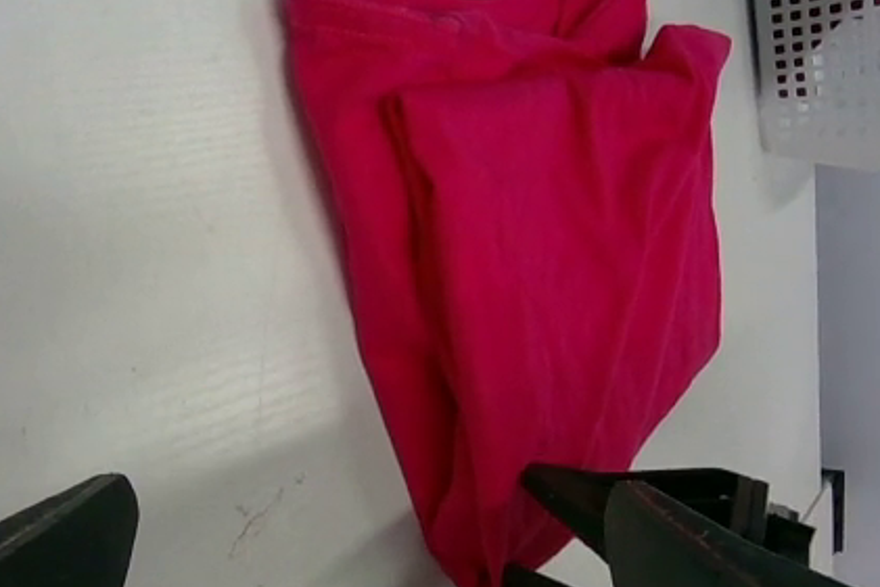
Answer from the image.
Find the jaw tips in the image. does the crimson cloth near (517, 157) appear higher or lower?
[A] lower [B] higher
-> B
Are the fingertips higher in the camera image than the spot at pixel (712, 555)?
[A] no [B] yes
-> B
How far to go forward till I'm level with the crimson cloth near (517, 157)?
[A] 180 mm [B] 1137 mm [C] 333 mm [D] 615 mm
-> A
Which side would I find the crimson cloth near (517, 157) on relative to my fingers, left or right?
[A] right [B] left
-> A
